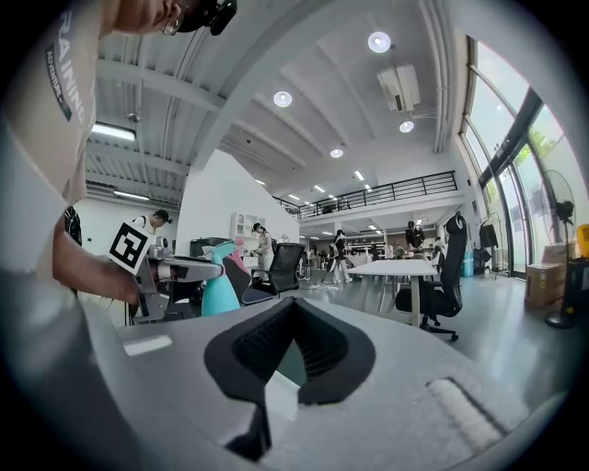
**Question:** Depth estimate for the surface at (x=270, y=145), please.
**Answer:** 19.0 feet

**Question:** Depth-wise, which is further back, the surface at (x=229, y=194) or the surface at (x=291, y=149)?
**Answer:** the surface at (x=291, y=149)

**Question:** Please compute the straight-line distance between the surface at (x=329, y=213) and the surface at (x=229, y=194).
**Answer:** 13.6 feet

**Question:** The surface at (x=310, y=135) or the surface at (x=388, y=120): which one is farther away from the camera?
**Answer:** the surface at (x=310, y=135)

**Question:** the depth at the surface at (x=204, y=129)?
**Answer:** 4.7 feet

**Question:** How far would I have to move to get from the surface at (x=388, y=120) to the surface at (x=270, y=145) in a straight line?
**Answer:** 16.7 feet

